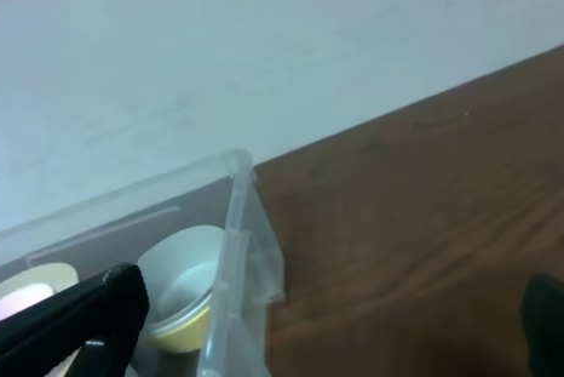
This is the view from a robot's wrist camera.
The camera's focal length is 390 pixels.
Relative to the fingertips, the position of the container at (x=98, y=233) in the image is higher.
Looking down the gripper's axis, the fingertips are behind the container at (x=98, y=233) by 10.7 inches.
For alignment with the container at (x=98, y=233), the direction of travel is left.
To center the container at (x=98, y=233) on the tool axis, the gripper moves 9.7 inches to the left and 6.9 inches down.
